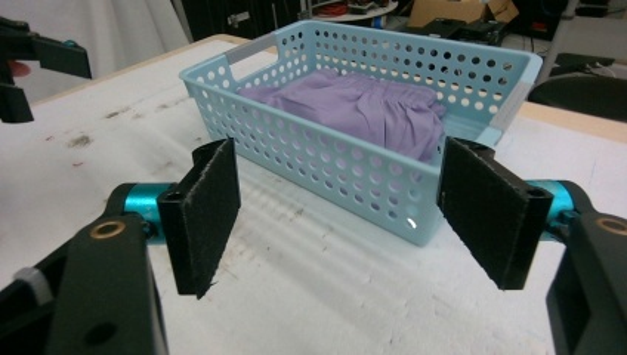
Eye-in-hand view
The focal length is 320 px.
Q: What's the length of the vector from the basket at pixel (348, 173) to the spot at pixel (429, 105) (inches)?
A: ~6.5 in
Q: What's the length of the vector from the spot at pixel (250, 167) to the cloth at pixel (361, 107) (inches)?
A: ~5.3 in
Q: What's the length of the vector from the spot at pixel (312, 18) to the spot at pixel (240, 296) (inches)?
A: ~104.9 in
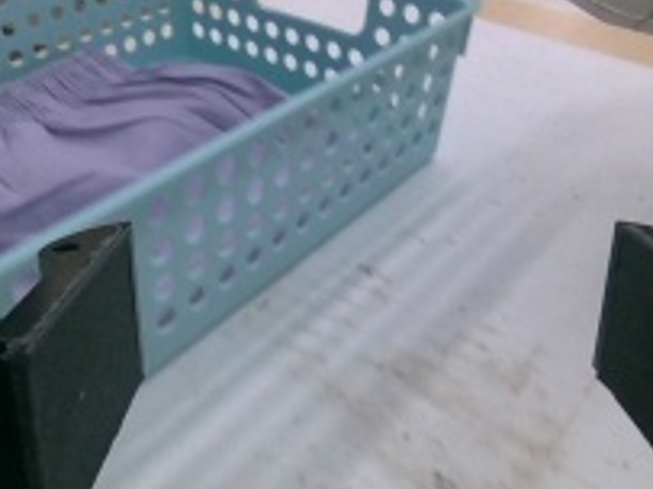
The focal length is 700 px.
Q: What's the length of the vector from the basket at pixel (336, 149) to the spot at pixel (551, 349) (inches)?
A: ~4.5 in
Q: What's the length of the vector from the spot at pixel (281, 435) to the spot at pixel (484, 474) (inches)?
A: ~2.6 in
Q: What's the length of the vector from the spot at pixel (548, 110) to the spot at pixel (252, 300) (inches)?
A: ~9.7 in
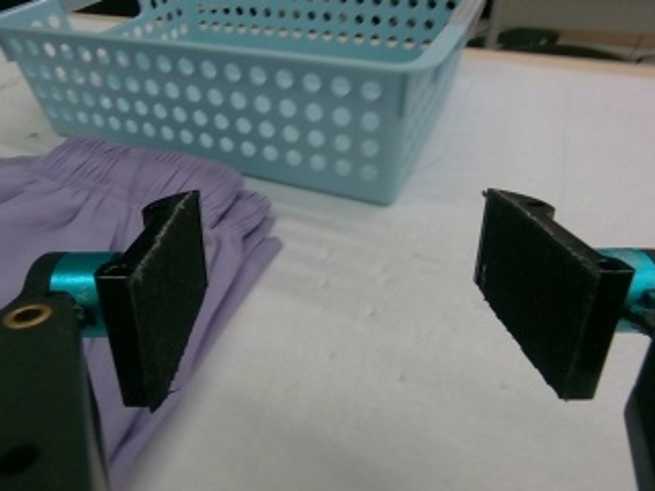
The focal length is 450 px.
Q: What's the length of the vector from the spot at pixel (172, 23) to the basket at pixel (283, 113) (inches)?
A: ~10.4 in
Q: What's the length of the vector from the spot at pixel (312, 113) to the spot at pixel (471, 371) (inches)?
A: ~5.6 in
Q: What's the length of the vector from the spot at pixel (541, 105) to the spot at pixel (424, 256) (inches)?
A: ~7.6 in
